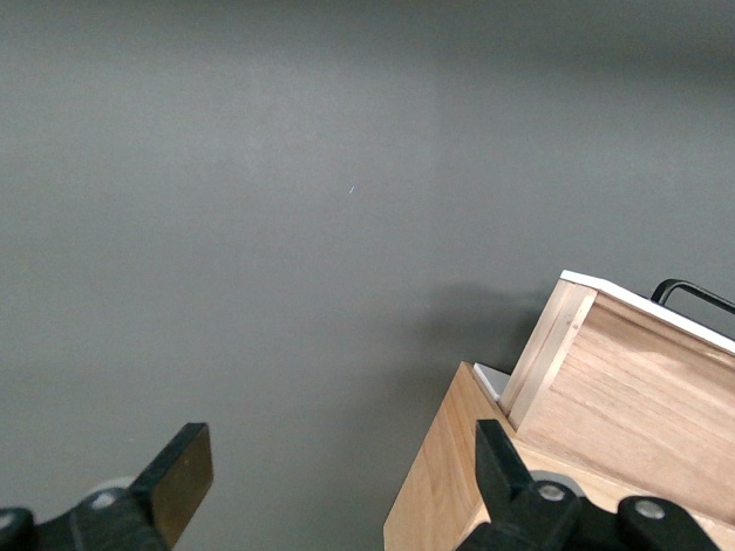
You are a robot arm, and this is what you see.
Depth reading at pixel x=285, y=372? Give it in centimetres.
=> About 58 cm.
Judge whether pixel x=674, y=398 lies more than 60 cm away from the camera.
=> No.
Range to pixel x=502, y=317? Give it in centimetres.
=> About 57 cm.
Could you estimate how far pixel x=264, y=122 is from the camera? Give it in centimetres.
=> About 53 cm.
Am I right that pixel x=706, y=294 is closer to the camera than pixel x=701, y=174, or not?
=> Yes.
Camera distance of pixel x=691, y=386? Give it in centimetres.
=> About 45 cm.
